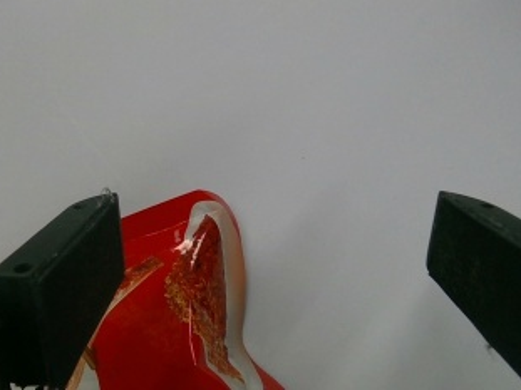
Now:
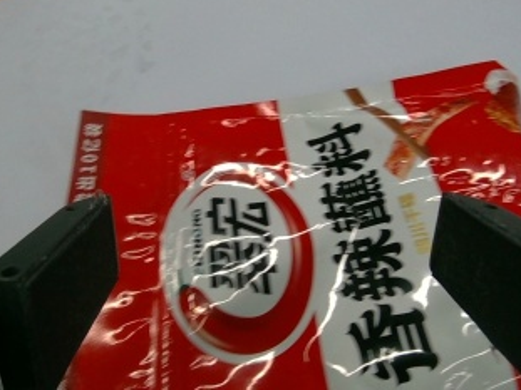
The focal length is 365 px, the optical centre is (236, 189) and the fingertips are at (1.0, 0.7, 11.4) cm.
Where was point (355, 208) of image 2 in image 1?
out of view
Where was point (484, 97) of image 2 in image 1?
[172, 256]
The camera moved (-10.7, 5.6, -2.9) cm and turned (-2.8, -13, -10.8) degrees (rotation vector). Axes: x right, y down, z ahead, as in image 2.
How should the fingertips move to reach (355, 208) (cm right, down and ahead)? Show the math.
Same point in image 1: out of view, so can't triangulate
Depth ≈ 15.6 cm
Right of the camera = (x − centre x) × depth ÷ focal length = (355 − 236) × 15.6 ÷ 365 = 5.1 cm
Down from the camera = (y − centre y) × depth ÷ focal length = (208 − 189) × 15.6 ÷ 365 = 0.8 cm
Offset = (right, down, depth) − fingertips = (5.1, 0.8, 15.6) − (1.0, 0.7, 11.4) = (4.1, 0.1, 4.2) cm
Between the fingers? no
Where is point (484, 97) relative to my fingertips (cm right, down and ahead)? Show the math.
Same point in image 1: (172, 256)
Lens distortion: small
Without the rotation = (172, 256) rotated by (2.8, 13, 10.8) degrees = (246, 232)
Parallax in x = 246 − 484 = -238 px
Pixels from centre = 246 − 236 = 10 px
Depth = (focal length × move right − pixels from centre × move ahead) ÷ parallax = (365 × (-10.7) − 10 × (-2.9)) ÷ (-238) = (-3905.5 − (-29)) ÷ (-238) = -3876.5 ÷ (-238) = 16.3 cm
Right of the camera = (x − centre x) × depth ÷ focal length = (484 − 236) × 16.3 ÷ 365 = 11.1 cm
Down from the camera = (y − centre y) × depth ÷ focal length = (97 − 189) × 16.3 ÷ 365 = -4.1 cm
Offset = (right, down, depth) − fingertips = (11.1, -4.1, 16.3) − (1.0, 0.7, 11.4) = (10.1, -4.8, 4.9) cm
Between the fingers? no
